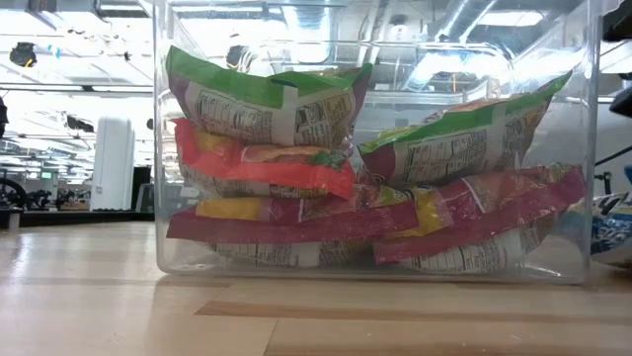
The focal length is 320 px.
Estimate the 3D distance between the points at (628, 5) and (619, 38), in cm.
3.4
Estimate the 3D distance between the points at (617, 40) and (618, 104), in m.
0.065
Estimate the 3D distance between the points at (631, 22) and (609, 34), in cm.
1.2
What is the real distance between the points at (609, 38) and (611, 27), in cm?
1.3
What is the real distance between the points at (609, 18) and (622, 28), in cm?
1.1
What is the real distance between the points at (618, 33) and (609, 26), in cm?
1.1
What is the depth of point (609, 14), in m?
0.220
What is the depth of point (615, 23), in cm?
21.3
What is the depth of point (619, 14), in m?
0.209
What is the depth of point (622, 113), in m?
0.274
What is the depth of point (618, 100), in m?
0.269
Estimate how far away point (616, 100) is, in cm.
27.2
